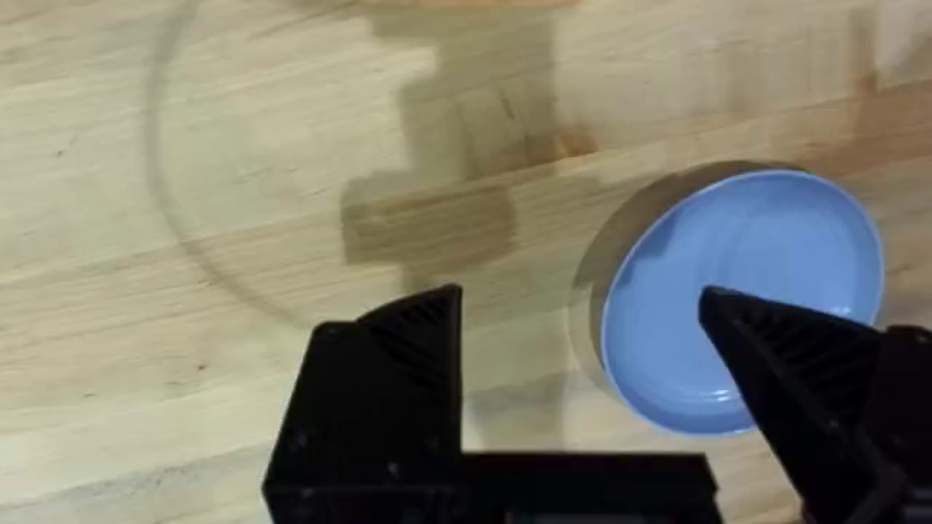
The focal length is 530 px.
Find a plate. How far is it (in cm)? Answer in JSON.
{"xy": [743, 277], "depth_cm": 33.5}
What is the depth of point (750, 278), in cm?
33.6
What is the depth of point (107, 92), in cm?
27.4
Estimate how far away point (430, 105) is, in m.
0.292
